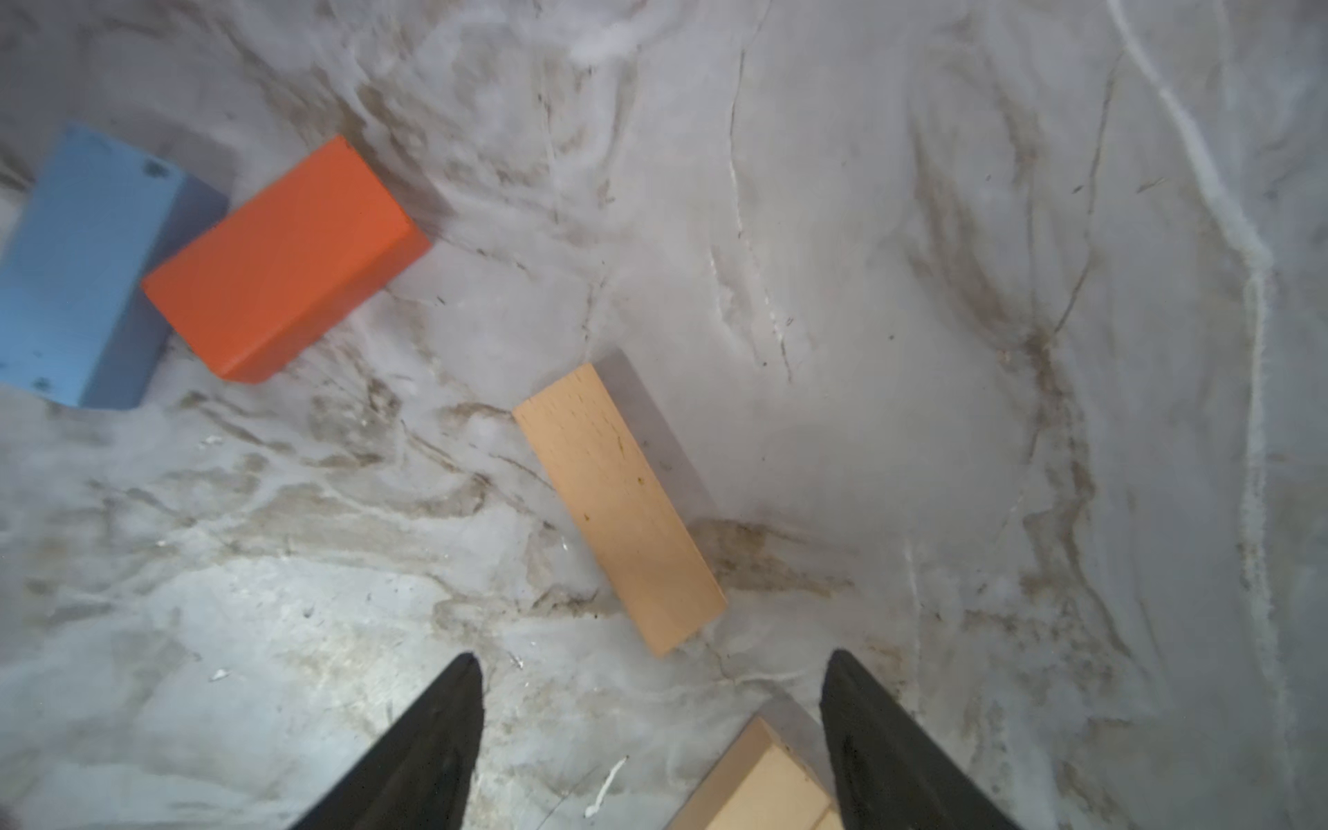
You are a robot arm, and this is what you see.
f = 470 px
> On the image's horizontal axis, does the tan plank @ 574,427 fall left or right of the orange block @ 315,243?
Right.
> is the tan plank @ 574,427 less than 2 in across
Yes.
> Picture-wise, is the tan plank @ 574,427 up or down from the orange block @ 315,243?
Down.
